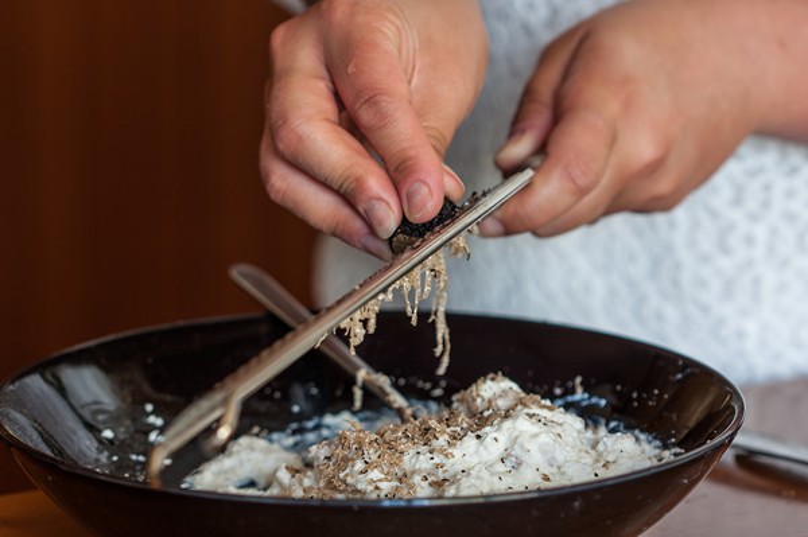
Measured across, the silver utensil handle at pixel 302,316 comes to 0.016 m.
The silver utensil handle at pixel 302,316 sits 0.838 m from the camera.
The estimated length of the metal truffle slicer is 0.176 m.
